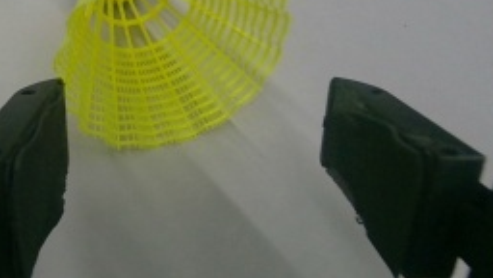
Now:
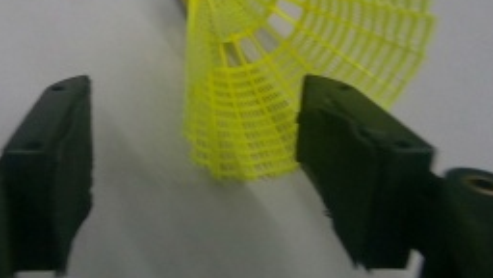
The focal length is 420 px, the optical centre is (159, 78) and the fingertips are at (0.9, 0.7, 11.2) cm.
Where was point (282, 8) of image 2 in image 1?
out of view
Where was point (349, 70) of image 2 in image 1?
[238, 38]
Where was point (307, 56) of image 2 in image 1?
[204, 30]
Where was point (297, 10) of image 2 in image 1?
out of view
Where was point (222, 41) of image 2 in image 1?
[127, 24]
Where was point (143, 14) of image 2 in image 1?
[57, 5]
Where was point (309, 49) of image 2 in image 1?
[204, 23]
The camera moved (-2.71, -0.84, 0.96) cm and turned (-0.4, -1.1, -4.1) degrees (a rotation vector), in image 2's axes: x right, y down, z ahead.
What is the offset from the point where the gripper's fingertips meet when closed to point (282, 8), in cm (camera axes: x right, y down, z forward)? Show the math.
Match in image 1: out of view, so can't triangulate
Depth ≈ 14.7 cm
Right of the camera = (x - centre x) × depth / focal length = (282 - 159) × 14.7 / 420 = 4.3 cm
Down from the camera = (y - centre y) × depth / focal length = (8 - 78) × 14.7 / 420 = -2.5 cm
Offset = (right, down, depth) - fingertips = (4.3, -2.5, 14.7) - (0.9, 0.7, 11.2) = (3.4, -3.2, 3.5) cm
Between the fingers? no
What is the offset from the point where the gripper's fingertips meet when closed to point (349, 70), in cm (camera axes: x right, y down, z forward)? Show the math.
Match in image 1: (238, 38)
Lens distortion: small
Corrected for the turn = (238, 38) rotated by (0.4, 1.1, 4.1) degrees = (249, 41)
Disparity in x = 249 - 349 = -100 px
Pixels from centre = 249 - 159 = 90 px
Depth = (focal length × move right - pixels from centre × move ahead) / disparity = (420 × (-2.71) - 90 × 0.96) / (-100) = (-1138.2 - 86.4) / (-100) = -1224.6 / (-100) = 12.2 cm
Right of the camera = (x - centre x) × depth / focal length = (349 - 159) × 12.2 / 420 = 5.5 cm
Down from the camera = (y - centre y) × depth / focal length = (70 - 78) × 12.2 / 420 = -0.2 cm
Offset = (right, down, depth) - fingertips = (5.5, -0.2, 12.2) - (0.9, 0.7, 11.2) = (4.6, -0.9, 1.0) cm
Between the fingers? maybe
